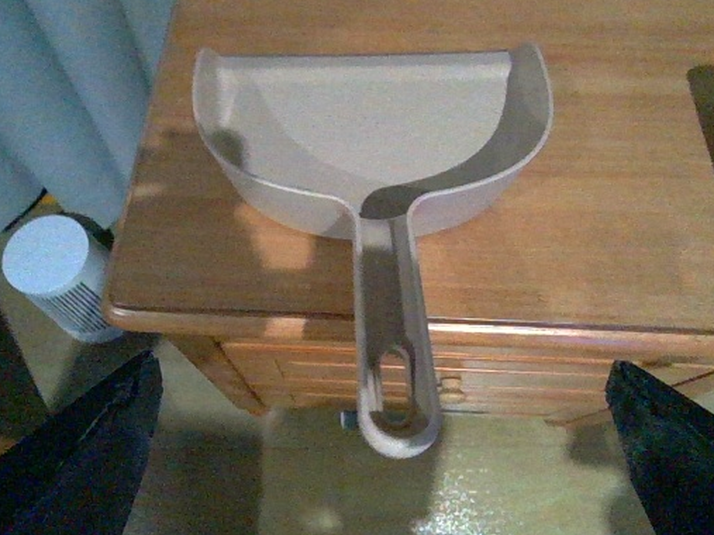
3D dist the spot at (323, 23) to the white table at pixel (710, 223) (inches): Not in frame.
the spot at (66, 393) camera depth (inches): 30.1
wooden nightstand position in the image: (644, 237)
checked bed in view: N.
